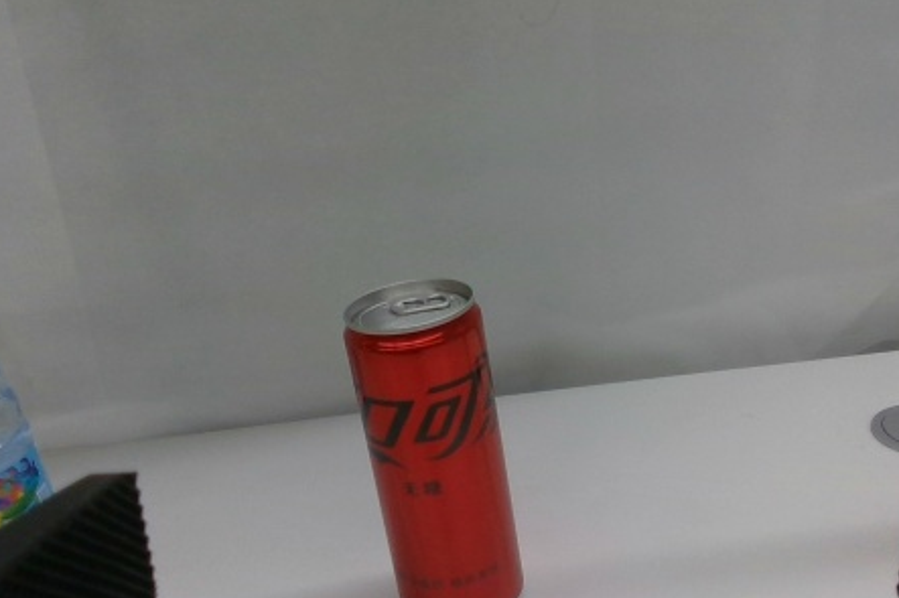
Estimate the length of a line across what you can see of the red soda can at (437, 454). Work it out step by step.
Real size ≈ 5.4 cm
Edge pixels: (372, 467), (501, 443)
Size in the image = √((501 - 372)² + (467 - 443)²) = 131 px
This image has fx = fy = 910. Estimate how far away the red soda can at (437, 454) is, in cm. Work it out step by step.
Distance = focal length × real size / size in the image = 910 × 5.4 / 131 = 37.5 cm
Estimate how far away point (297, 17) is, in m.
0.541
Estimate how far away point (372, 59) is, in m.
0.552
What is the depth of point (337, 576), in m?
0.448
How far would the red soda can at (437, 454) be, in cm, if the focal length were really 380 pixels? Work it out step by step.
Distance = focal length × real size / size in the image = 380 × 5.4 / 131 = 15.7 cm
